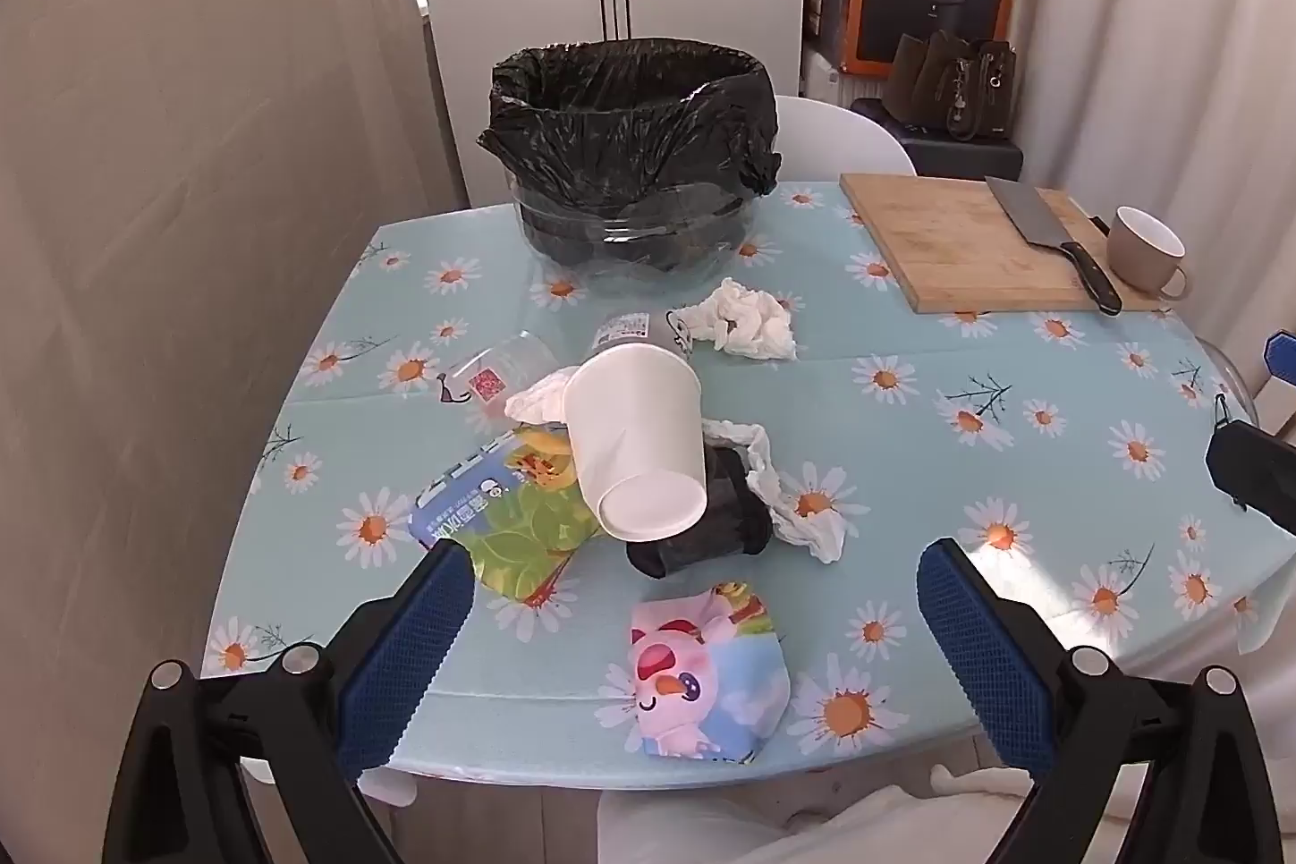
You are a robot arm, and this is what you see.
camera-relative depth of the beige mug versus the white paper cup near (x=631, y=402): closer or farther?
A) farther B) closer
A
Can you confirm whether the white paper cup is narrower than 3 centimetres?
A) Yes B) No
B
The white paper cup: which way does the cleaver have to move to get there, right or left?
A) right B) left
B
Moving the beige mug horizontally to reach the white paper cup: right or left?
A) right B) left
B
